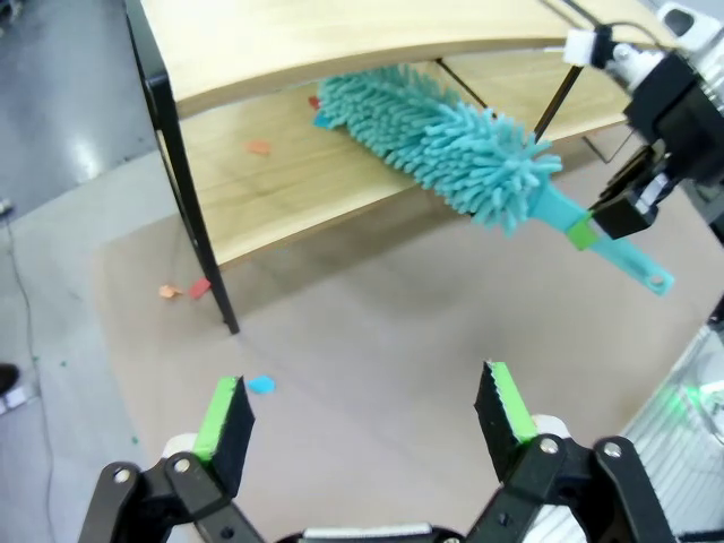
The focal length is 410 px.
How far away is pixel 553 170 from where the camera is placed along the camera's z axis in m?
0.323

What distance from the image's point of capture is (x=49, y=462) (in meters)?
0.989

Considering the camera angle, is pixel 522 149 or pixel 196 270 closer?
pixel 522 149

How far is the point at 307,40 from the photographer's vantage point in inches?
8.93

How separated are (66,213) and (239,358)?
153.1 cm

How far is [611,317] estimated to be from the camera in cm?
58.3

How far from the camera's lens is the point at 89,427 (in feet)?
3.539

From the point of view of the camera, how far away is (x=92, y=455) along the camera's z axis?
1035 mm

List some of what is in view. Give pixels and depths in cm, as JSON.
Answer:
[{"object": "shelves", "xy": [259, 181], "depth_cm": 39.3}]

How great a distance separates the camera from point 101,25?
212.8 centimetres

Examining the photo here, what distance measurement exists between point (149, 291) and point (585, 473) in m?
0.532

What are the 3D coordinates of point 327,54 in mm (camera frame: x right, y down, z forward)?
(-21, -134, 221)

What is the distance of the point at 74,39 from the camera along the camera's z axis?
203.6cm

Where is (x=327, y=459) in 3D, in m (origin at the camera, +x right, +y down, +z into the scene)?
(-0.040, 0.208, 0.437)

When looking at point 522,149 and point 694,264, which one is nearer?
point 522,149

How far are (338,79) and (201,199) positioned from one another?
0.193 metres

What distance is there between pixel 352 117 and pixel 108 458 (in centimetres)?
126.0

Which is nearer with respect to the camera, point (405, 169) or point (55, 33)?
point (405, 169)
